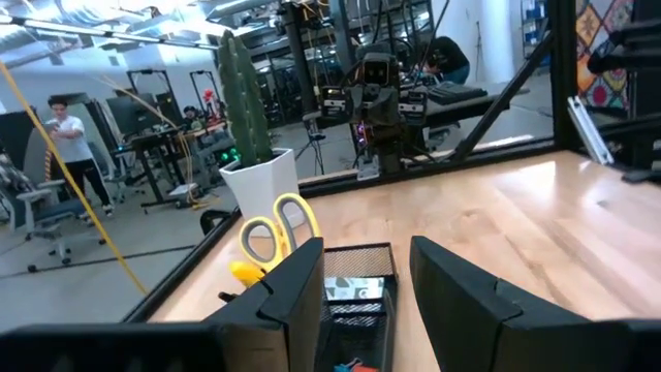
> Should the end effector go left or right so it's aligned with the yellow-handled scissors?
For the yellow-handled scissors, it's left.
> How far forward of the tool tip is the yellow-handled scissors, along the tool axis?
18.1 centimetres more.
